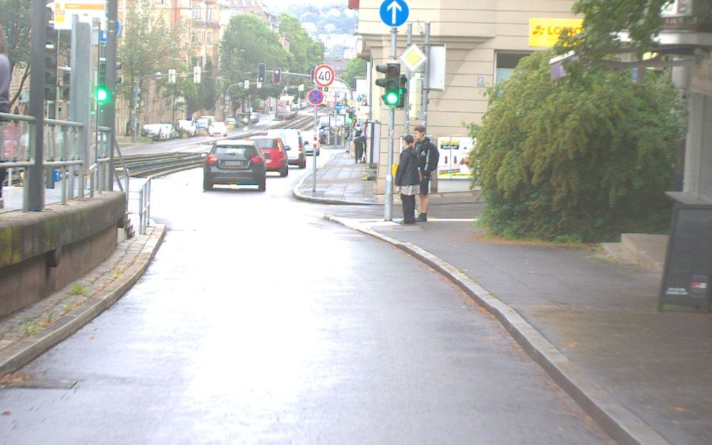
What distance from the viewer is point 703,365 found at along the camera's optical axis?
14381mm

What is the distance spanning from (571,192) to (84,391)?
20.2 meters

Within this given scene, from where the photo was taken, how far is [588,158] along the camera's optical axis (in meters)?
31.5

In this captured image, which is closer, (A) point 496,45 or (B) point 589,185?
(B) point 589,185

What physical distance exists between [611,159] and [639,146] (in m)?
0.50

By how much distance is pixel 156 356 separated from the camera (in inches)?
618

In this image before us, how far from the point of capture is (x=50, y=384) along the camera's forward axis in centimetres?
1361

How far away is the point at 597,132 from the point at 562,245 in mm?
1815

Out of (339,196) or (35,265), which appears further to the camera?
(339,196)

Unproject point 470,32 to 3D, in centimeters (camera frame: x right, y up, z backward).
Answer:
(283, 469, -5109)

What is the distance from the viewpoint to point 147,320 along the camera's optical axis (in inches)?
738

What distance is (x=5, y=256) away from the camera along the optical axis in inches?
623

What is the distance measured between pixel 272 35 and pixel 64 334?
37.8 m

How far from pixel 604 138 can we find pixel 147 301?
495 inches

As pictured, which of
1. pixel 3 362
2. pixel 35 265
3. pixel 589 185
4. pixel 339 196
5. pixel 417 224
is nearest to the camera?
pixel 3 362

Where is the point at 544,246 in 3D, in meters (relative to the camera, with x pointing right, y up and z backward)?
(2.87, -0.36, -31.32)

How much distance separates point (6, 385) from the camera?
13.4 metres

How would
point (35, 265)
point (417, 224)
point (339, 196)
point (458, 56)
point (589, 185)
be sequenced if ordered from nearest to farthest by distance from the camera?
point (35, 265)
point (589, 185)
point (417, 224)
point (458, 56)
point (339, 196)

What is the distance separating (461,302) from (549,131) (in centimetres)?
1069

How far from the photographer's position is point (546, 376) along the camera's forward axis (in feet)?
47.5

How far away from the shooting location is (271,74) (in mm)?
53571

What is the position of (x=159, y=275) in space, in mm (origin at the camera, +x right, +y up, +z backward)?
(-2338, -627, -24556)

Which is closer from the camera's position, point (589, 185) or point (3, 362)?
point (3, 362)
